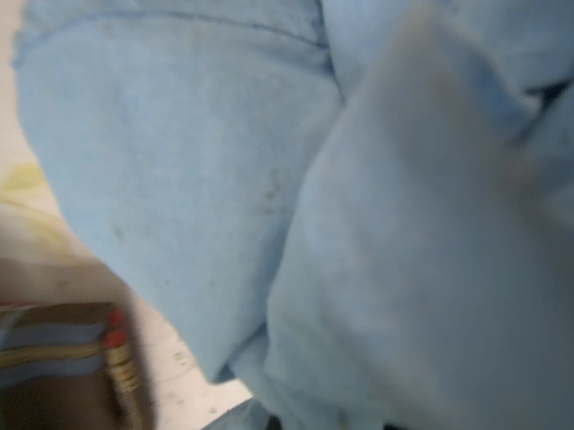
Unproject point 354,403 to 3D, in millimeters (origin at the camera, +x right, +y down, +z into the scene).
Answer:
(16, 41, 64)

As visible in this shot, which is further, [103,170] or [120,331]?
[120,331]

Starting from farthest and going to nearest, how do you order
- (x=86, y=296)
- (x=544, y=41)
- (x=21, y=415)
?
(x=86, y=296)
(x=21, y=415)
(x=544, y=41)

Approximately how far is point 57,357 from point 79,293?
29 millimetres

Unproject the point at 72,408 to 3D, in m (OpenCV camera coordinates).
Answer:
(-0.088, 0.076, 0.132)

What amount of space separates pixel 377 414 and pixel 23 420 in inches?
5.50

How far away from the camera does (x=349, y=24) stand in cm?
6.5

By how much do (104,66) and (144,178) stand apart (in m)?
0.020

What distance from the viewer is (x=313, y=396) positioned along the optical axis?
0.220ft

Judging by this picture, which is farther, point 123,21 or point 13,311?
point 13,311

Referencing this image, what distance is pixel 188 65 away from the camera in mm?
59

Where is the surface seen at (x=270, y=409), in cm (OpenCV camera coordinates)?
(-0.4, 4.5, 7.1)

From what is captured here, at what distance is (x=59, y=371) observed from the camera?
0.414 feet

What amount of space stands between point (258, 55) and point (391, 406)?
8.0 cm

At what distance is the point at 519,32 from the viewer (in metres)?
0.055

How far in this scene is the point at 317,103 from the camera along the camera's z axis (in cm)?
6.8

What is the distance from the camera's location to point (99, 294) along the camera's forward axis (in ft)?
0.475

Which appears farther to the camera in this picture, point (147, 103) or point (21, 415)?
point (21, 415)

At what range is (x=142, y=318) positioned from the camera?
14.5cm

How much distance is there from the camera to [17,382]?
124mm

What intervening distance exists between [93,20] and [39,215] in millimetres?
113

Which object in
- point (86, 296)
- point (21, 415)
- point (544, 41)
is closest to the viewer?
point (544, 41)

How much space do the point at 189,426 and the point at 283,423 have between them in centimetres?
12.2
